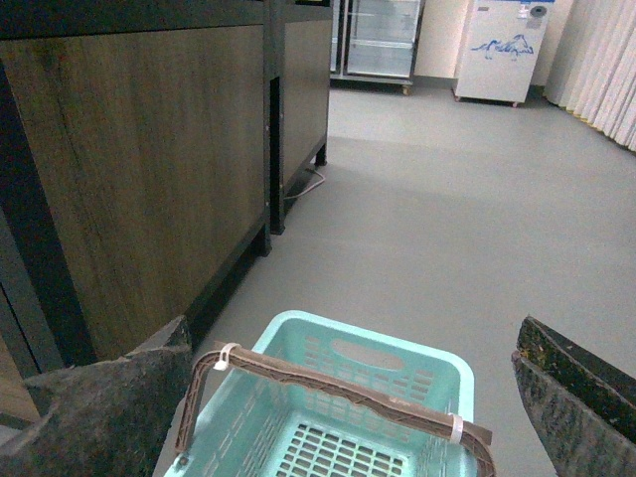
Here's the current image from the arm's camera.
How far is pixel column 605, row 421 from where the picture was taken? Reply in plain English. From the viewpoint of this photo, pixel column 605, row 421 is 7.3 cm away.
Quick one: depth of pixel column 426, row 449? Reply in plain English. Relative to the camera, pixel column 426, row 449 sits at a depth of 54.3 cm.
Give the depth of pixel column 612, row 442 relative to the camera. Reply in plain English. Pixel column 612, row 442 is at a depth of 7.1 cm.
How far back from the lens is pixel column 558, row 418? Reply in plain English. Measured from the camera, pixel column 558, row 418 is 8.4 cm away.
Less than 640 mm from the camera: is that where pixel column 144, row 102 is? Yep
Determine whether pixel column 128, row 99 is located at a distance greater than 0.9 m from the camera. Nope
